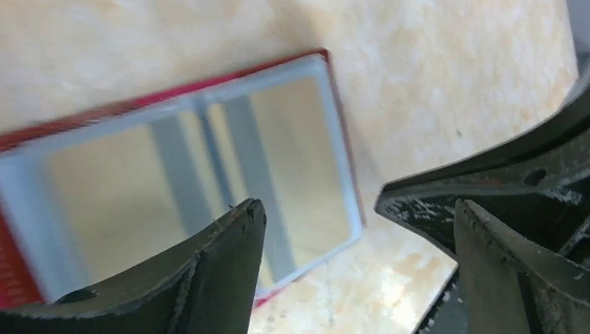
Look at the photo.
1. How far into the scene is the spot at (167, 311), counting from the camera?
0.079 meters.
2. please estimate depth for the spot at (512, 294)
0.089 meters.
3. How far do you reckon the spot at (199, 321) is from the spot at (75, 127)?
0.100 meters.
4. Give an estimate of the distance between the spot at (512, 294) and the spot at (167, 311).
0.066 meters.
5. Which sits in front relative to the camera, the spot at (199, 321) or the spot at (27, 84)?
The spot at (199, 321).
